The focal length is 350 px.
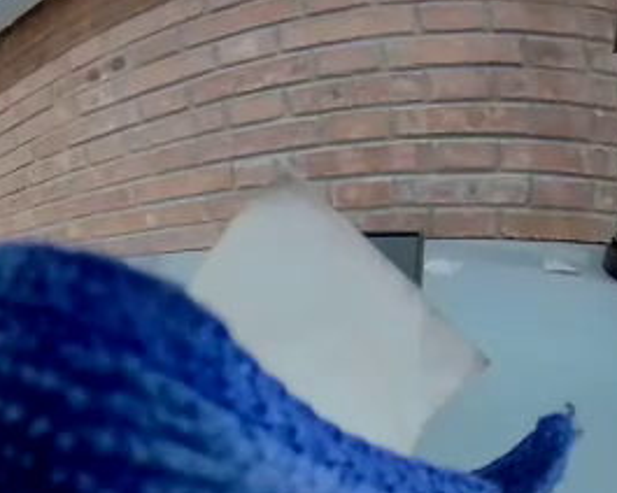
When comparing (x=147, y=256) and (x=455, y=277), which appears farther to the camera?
(x=147, y=256)

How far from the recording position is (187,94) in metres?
0.687

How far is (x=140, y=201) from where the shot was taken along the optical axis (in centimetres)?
75.8

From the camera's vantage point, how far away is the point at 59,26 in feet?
2.250

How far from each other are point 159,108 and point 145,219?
0.822 ft

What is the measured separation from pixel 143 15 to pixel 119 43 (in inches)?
3.13

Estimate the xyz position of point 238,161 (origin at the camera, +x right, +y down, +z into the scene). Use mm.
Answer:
(-132, -171, 702)

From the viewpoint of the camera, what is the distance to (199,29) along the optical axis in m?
0.654

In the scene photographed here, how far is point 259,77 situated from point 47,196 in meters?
0.635

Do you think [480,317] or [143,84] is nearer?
[480,317]

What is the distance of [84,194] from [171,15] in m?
0.461

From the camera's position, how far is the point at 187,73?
677 mm

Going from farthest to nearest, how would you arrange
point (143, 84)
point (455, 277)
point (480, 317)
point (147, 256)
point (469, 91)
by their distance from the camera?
point (147, 256) → point (143, 84) → point (469, 91) → point (455, 277) → point (480, 317)

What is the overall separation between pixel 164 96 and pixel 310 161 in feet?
1.096

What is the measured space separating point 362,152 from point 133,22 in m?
0.546

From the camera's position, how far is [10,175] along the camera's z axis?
31.51 inches

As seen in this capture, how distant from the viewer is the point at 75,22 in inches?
26.73

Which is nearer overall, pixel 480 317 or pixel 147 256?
pixel 480 317

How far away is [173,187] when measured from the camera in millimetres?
737

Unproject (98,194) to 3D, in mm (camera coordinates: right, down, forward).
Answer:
(-496, -151, 771)

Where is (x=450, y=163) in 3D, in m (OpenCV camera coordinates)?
(0.248, -0.147, 0.641)

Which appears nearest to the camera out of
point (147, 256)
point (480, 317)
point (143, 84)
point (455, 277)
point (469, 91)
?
point (480, 317)

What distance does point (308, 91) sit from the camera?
654mm
